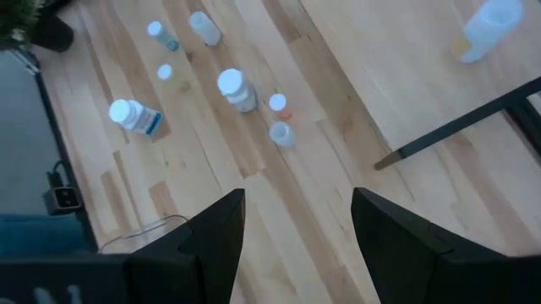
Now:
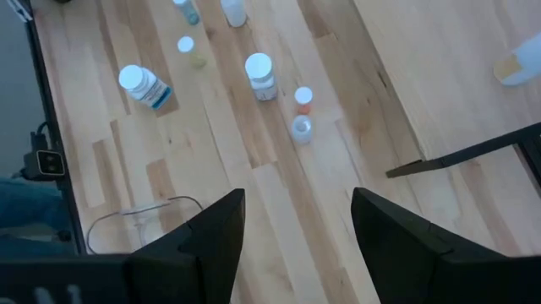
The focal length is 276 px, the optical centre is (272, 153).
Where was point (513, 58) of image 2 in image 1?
[461, 37]
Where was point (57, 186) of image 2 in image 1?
[77, 218]
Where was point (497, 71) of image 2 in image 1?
[453, 51]
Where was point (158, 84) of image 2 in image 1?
[146, 112]
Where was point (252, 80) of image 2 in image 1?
[227, 96]
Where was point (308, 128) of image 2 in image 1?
[287, 133]
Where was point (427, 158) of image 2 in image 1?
[393, 149]
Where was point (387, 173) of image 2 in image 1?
[375, 165]
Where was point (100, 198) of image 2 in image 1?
[112, 223]
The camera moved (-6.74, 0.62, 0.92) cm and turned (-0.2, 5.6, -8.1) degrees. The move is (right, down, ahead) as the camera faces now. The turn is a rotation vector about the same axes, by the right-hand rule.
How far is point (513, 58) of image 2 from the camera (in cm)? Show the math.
Match in image 1: (461, 37)
Lens distortion: small
Corrected for the turn = (461, 37) rotated by (0.2, -5.6, 8.1) degrees = (437, 67)
Shift in x = 437 - 513 = -76 px
Pixels from centre = 437 - 272 = 165 px
Depth = (focal length * move right - pixels from centre * move ahead) / shift = (276 * (-6.74) - 165 * 0.92) / (-76) = (-1860.24 - 151.8) / (-76) = -2012.04 / (-76) = 26.5 cm
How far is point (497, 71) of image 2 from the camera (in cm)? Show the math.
Match in image 1: (453, 51)
Lens distortion: small
Corrected for the turn = (453, 51) rotated by (0.2, -5.6, 8.1) degrees = (428, 79)
Shift in x = 428 - 497 = -69 px
Pixels from centre = 428 - 272 = 156 px
Depth = (focal length * move right - pixels from centre * move ahead) / shift = (276 * (-6.74) - 156 * 0.92) / (-69) = (-1860.24 - 143.52) / (-69) = -2003.76 / (-69) = 29.0 cm
